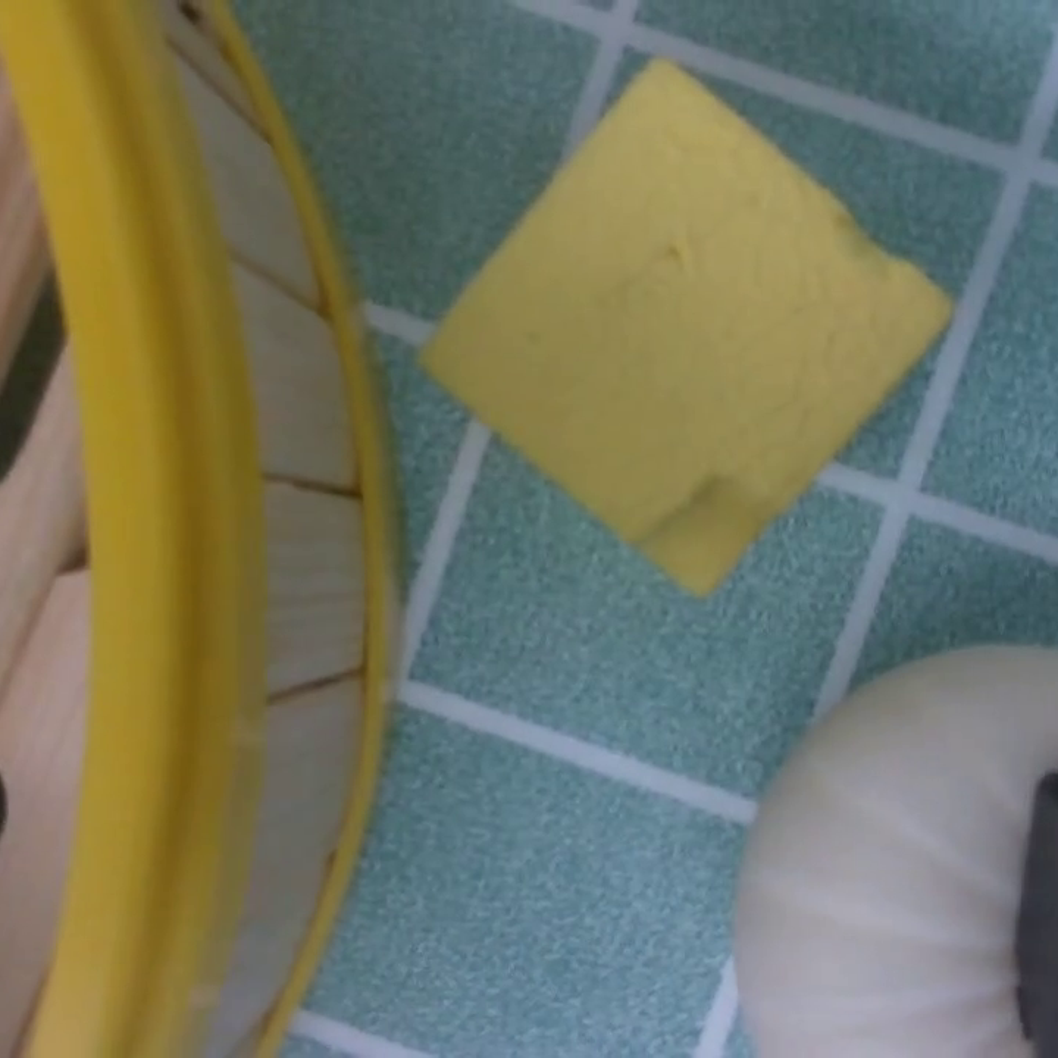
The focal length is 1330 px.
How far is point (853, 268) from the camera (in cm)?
12.3
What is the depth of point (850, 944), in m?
0.12
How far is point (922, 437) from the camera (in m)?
0.16
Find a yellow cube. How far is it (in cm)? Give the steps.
Location: (684, 315)
Edges: (532, 204), (835, 456)
Apparent size = √((835 - 532)² + (456 - 204)²) = 394 px
True size ≈ 3.7 cm
Depth = focal length · true size / apparent size = 1330 · 3.7 / 394 = 12.5 cm
